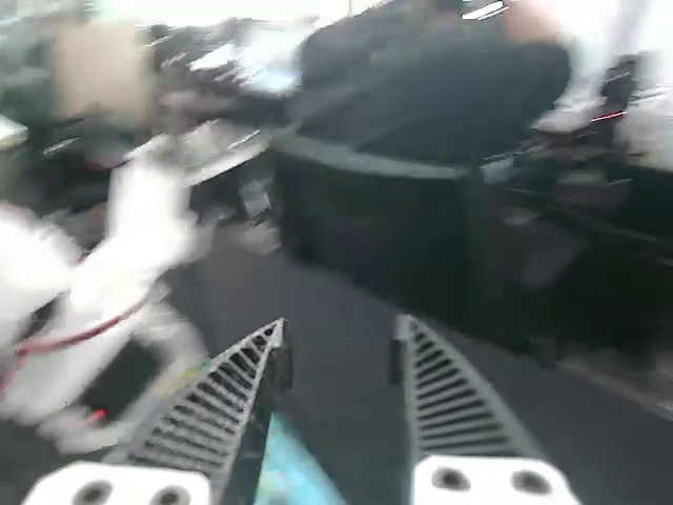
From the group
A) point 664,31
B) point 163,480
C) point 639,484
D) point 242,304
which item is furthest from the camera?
point 664,31

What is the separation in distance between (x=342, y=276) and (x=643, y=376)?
43.02 inches

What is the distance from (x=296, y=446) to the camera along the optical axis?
0.396 metres

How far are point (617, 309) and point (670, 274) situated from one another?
147mm

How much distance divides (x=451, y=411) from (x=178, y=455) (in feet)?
0.163

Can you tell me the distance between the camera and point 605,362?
4.325ft

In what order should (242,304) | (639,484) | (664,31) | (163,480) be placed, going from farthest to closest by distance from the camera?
(664,31) → (242,304) → (639,484) → (163,480)

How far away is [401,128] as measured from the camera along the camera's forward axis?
62.7 cm

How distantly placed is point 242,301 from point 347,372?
6.42 inches

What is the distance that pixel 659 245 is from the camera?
110.2 cm

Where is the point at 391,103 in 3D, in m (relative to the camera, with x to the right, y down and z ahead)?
(0.080, -0.188, 0.629)

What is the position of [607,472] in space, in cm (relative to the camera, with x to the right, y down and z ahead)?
(22.4, 18.4, 38.7)

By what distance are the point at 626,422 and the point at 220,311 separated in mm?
418

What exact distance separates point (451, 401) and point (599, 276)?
49.09 inches

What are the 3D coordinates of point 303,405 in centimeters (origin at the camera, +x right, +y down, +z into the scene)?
(-2.5, 14.5, 43.4)

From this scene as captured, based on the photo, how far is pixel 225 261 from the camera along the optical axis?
0.637 meters

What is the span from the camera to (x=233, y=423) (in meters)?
0.090

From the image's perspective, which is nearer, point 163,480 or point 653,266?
point 163,480

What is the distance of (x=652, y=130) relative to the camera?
39.20 inches

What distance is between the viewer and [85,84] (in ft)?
6.042

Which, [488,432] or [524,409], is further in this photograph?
[524,409]

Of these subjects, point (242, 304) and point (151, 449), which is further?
point (242, 304)

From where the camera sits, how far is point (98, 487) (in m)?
0.072
